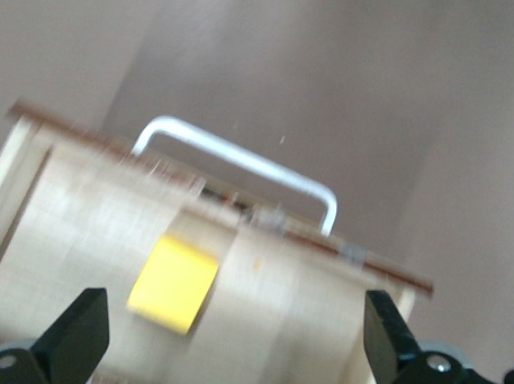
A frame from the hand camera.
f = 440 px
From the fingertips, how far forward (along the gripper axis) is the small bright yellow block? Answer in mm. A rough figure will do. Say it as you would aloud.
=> One hundred forty-four millimetres
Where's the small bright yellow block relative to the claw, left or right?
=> Left
